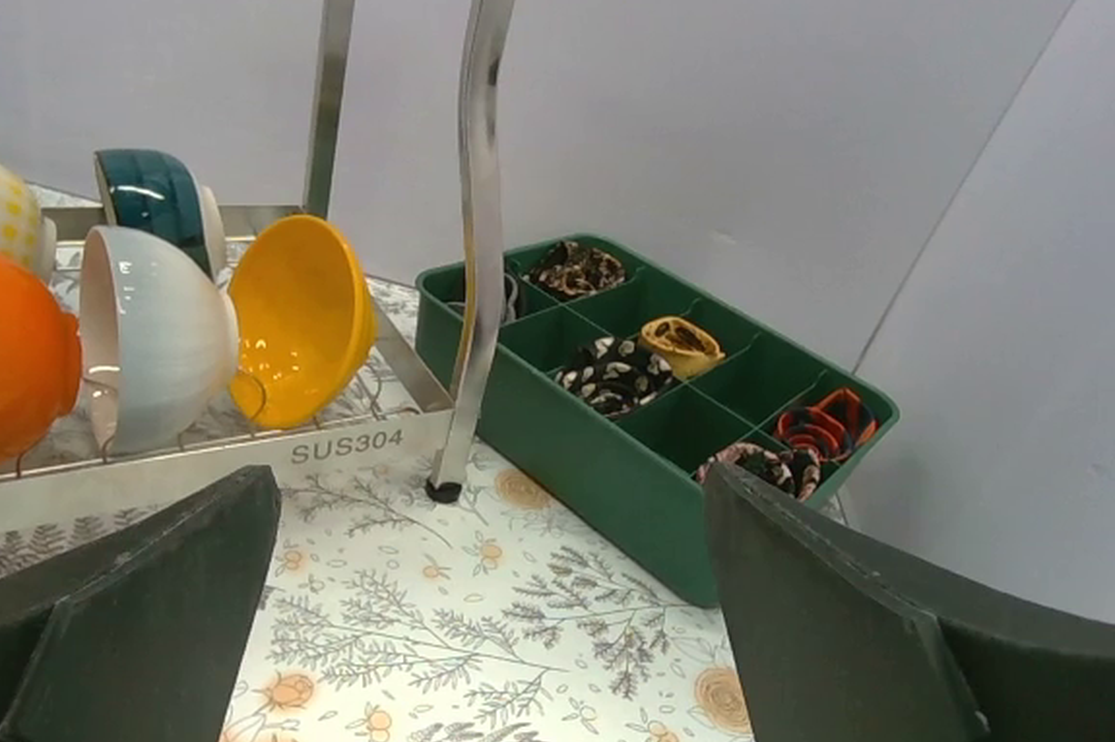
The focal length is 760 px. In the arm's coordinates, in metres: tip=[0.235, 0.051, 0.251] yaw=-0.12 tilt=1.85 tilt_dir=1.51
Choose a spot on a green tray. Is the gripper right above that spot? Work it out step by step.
Green tray: pixel (590, 444)
Spot straight below the gripper: below the image
Gap right in the image: about 0.100 m
Gap up in the image: about 0.259 m
Image right, in the arm's axes = (cos(yaw), sin(yaw)) = (cos(-0.12), sin(-0.12)) = (0.993, -0.120)
Image up, in the arm's axes = (-sin(yaw), cos(yaw)) = (0.120, 0.993)
Move = gap right * image right + gap up * image up = 0.100 * (0.993, -0.120) + 0.259 * (0.120, 0.993) = (0.130, 0.245) m
New position = tip + move = (0.235, 0.051) + (0.130, 0.245) = (0.365, 0.296) m
Distance to move = sqrt(0.130^2 + 0.245^2) = 0.277 m
Lined up (within 0.02 m)? 0.277 >= 0.02, so no
